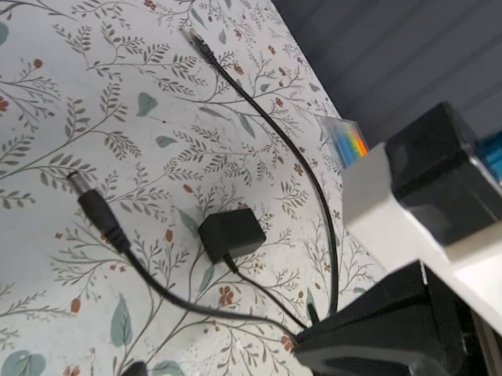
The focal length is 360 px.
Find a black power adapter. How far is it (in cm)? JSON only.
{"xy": [233, 235], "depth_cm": 31.6}
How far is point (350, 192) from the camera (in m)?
0.12
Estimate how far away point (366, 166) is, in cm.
12.8
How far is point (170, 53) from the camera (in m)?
0.41
